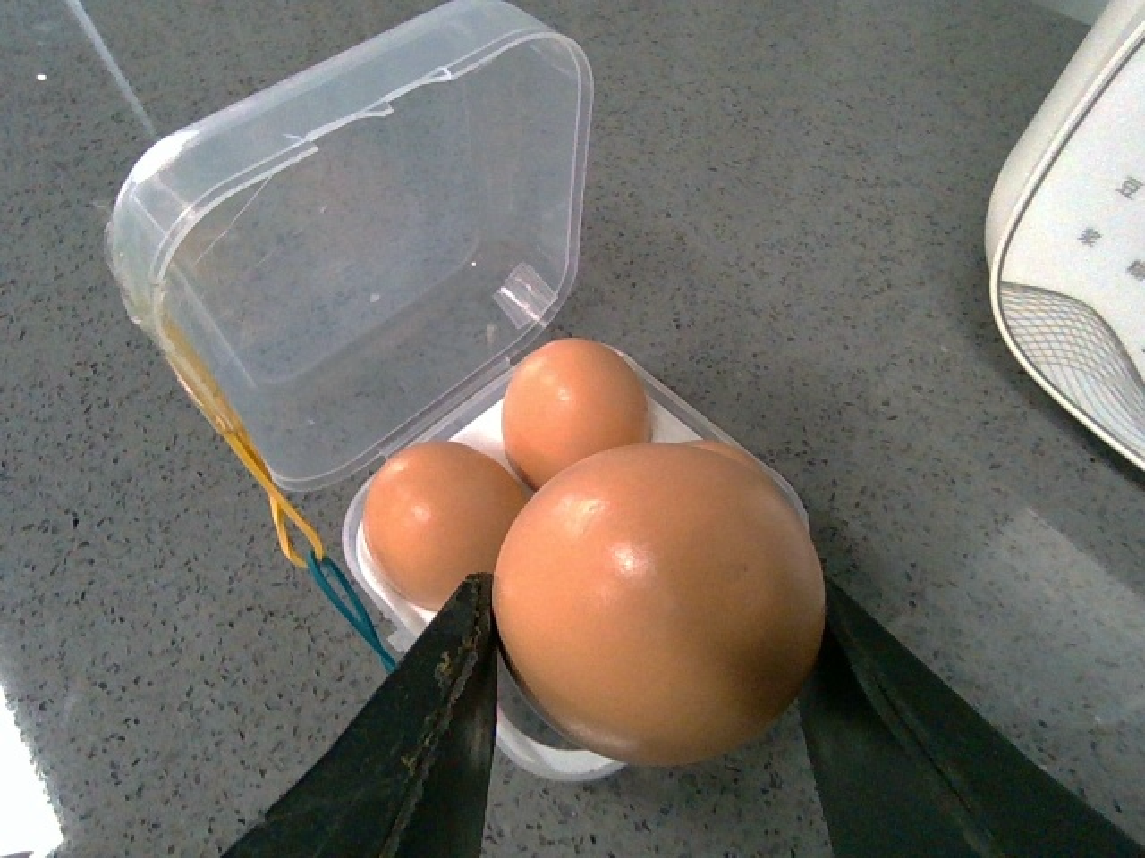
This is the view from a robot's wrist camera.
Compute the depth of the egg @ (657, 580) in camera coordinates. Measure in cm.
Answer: 8 centimetres
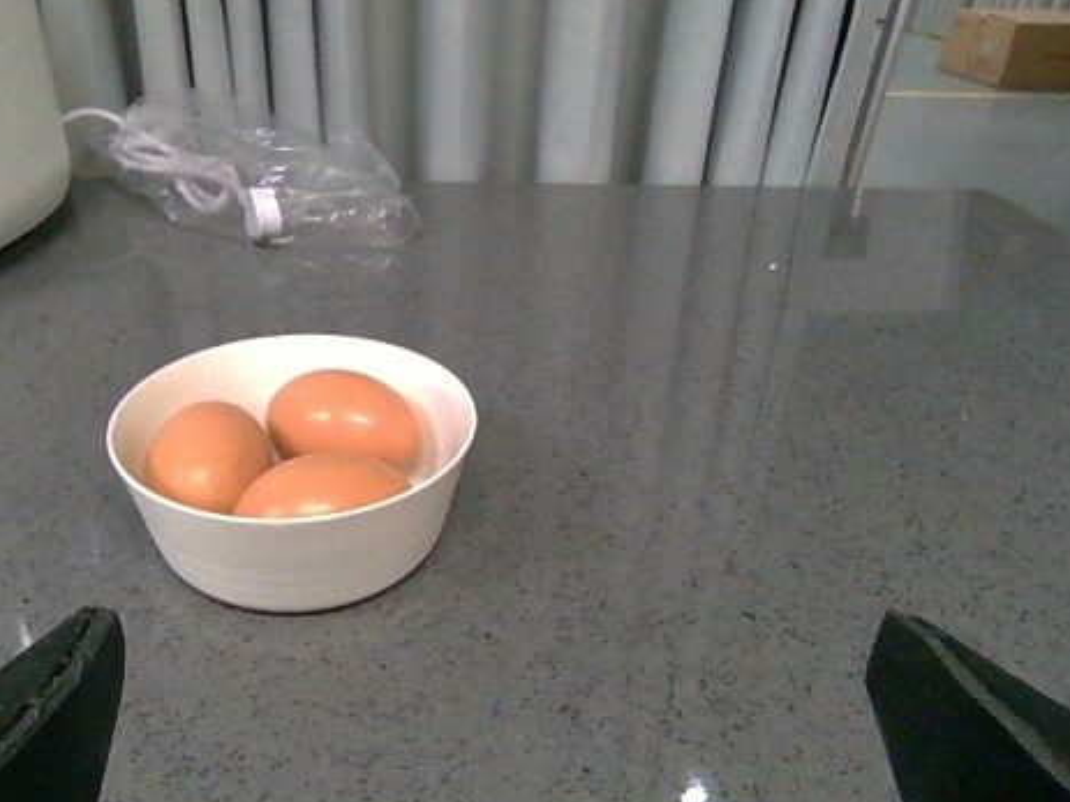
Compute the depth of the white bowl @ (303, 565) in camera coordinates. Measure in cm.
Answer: 26 centimetres
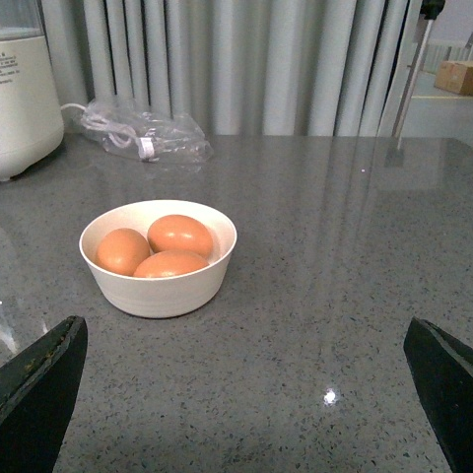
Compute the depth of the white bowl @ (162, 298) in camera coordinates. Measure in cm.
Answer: 26 centimetres
